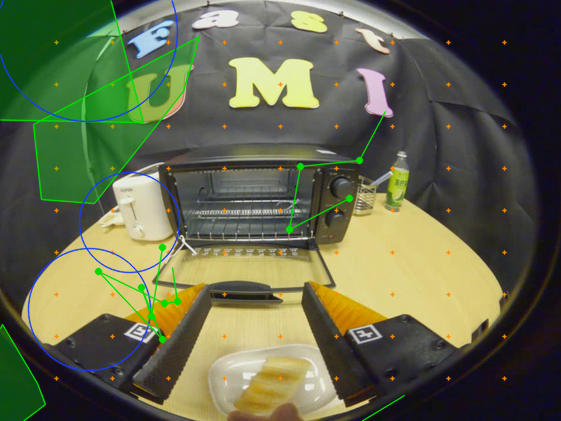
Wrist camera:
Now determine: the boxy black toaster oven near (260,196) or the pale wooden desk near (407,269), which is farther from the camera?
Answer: The boxy black toaster oven.
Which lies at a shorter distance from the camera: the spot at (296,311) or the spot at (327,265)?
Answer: The spot at (296,311).
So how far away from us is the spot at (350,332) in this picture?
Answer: 6.6 cm.
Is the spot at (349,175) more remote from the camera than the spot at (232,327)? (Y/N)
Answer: Y.
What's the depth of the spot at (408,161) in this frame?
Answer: 73.7 cm.
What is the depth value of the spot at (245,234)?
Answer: 34.1 cm.
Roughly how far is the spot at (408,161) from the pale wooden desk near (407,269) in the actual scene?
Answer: 72.8 cm.
